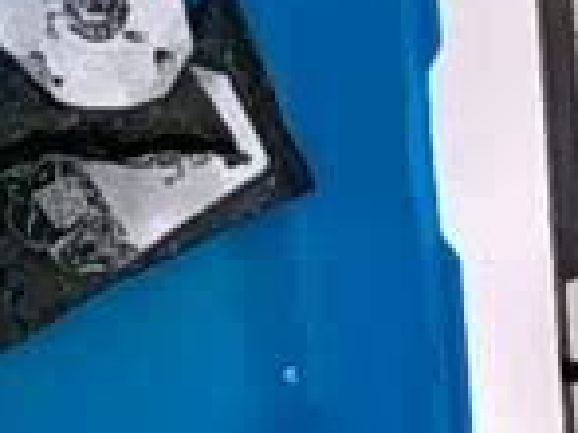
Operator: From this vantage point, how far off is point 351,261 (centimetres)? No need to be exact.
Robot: 38 cm
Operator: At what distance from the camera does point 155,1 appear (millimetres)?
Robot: 291 mm
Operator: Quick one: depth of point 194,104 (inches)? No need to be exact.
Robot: 13 in
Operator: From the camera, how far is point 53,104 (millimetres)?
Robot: 283 mm
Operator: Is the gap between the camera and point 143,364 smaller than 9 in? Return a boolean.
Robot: False
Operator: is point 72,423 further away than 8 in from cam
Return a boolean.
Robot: True
